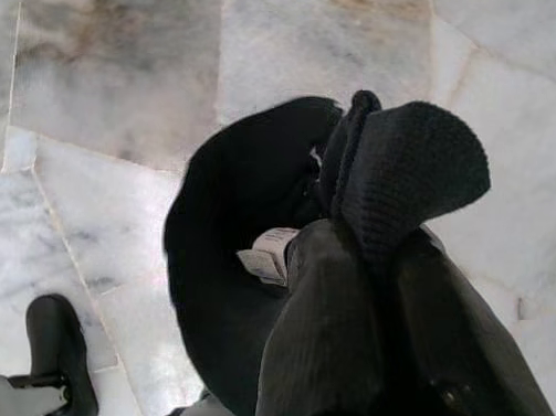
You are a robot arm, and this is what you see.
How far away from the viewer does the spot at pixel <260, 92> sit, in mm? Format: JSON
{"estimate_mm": 657}

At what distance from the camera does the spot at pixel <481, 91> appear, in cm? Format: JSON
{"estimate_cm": 63.9}

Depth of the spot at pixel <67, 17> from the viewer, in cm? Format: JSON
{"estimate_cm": 67.0}

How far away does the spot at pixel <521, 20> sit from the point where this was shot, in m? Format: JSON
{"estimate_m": 0.642}

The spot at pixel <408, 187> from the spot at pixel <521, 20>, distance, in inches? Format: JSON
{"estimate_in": 28.3}

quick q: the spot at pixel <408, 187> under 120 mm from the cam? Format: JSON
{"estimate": true}

